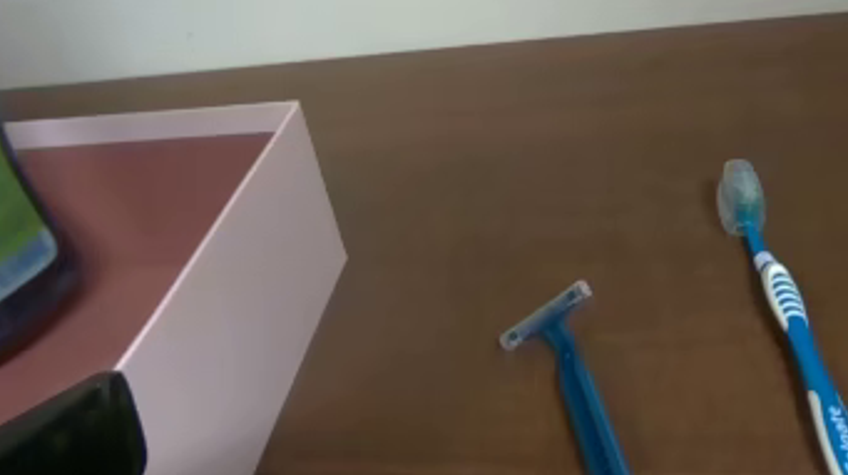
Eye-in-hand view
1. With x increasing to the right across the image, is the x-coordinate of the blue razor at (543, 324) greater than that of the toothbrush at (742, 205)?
no
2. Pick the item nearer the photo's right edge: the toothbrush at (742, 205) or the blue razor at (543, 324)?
the toothbrush
